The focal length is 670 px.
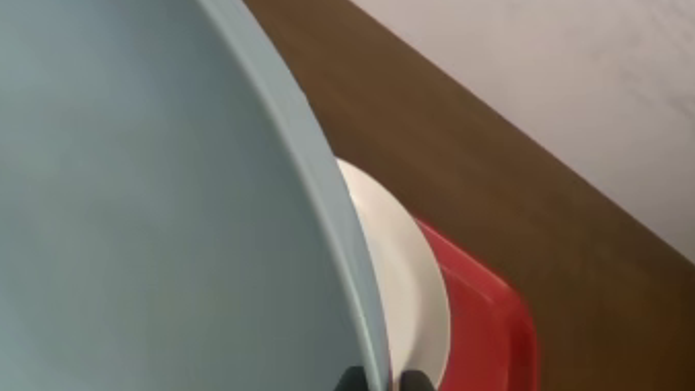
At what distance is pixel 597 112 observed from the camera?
2.179ft

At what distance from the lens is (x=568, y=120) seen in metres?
0.680

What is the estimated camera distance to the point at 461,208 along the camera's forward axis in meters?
0.573

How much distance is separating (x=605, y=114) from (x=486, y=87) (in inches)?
4.93

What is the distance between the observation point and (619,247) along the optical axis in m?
0.710

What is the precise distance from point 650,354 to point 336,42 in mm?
427

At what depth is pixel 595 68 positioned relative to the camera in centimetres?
62.7

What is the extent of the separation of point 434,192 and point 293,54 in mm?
163

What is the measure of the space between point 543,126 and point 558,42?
10.6 centimetres

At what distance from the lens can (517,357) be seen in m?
0.517

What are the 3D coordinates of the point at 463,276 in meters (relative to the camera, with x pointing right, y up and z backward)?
(0.091, -0.063, -0.521)

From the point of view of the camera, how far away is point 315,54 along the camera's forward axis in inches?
21.80

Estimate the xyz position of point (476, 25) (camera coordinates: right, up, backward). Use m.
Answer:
(0.122, 0.161, -0.618)

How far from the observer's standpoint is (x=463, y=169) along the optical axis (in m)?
0.603

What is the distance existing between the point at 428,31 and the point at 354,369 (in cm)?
57.7

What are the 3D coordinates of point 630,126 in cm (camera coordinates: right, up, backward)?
(29.2, 7.1, -66.9)

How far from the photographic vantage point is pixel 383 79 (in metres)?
0.595

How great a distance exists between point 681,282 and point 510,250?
303 mm
